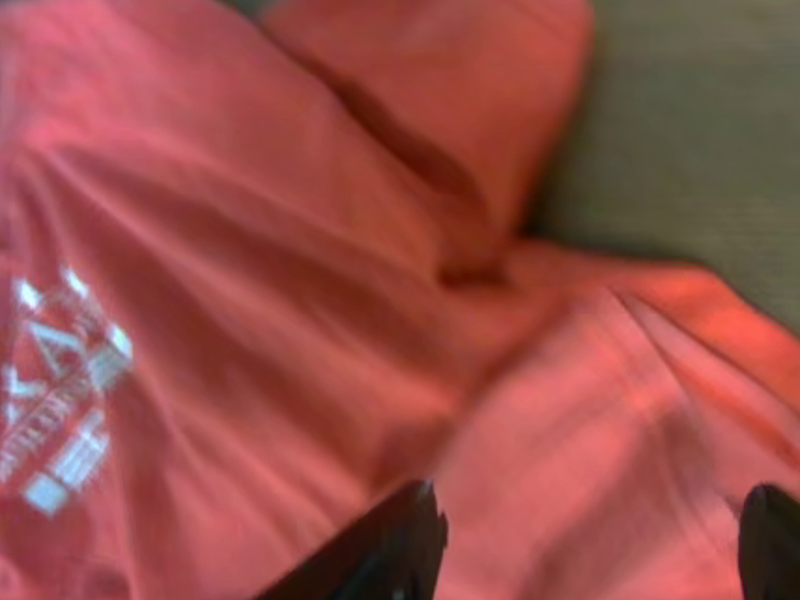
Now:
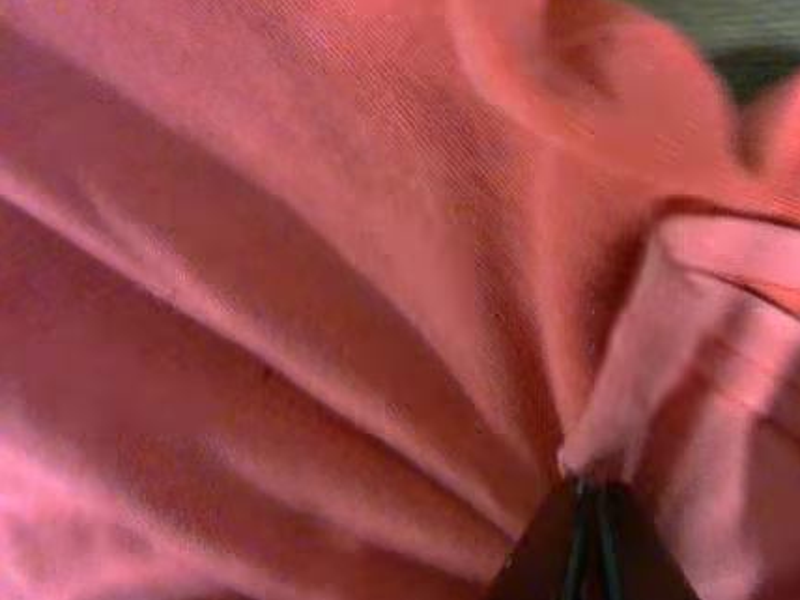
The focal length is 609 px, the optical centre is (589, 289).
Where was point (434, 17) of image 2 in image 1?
[564, 341]
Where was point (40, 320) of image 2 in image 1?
[338, 458]
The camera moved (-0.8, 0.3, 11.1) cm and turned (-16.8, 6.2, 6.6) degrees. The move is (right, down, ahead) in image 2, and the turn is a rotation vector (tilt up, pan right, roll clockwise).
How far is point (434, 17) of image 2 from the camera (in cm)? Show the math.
Match in image 1: (564, 341)
Lens distortion: small
With the camera's turn undone = (564, 341) rotated by (16.8, -6.2, -6.6) degrees = (492, 167)
Shift in y = 167 − 17 = 150 px
Pixels from centre = 167 − 289 = -122 px
Depth = (focal length × move down − pixels from centre × move ahead) ÷ shift = (609 × 0.3 − (-122) × 11.1) ÷ 150 = (182.7 − (-1354.2)) ÷ 150 = 1536.9 ÷ 150 = 10.2 cm
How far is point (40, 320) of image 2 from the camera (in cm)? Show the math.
Match in image 1: (338, 458)
Lens distortion: small
With the camera's turn undone = (338, 458) rotated by (16.8, -6.2, -6.6) degrees = (282, 311)
Shift in x = 282 − 40 = 242 px
Pixels from centre = 282 − 589 = -307 px
Depth = (focal length × move right − pixels from centre × move ahead) ÷ shift = (609 × (-0.8) − (-307) × 11.1) ÷ 242 = (-487.2 − (-3407.7)) ÷ 242 = 2920.5 ÷ 242 = 12.1 cm
